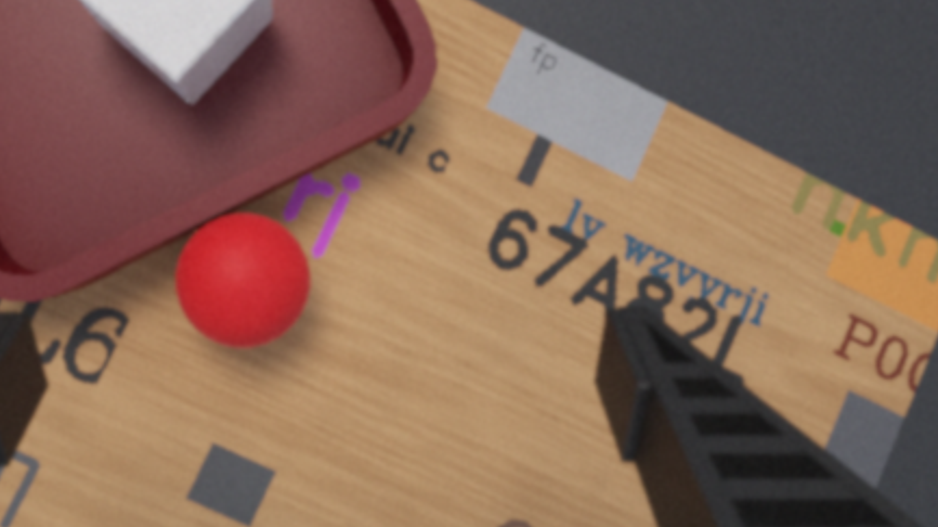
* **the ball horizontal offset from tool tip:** 26 mm to the left.
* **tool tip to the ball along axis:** 73 mm.
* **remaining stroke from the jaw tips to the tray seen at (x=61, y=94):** 129 mm.
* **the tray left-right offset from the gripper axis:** 89 mm to the left.
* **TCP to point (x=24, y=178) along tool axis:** 114 mm.
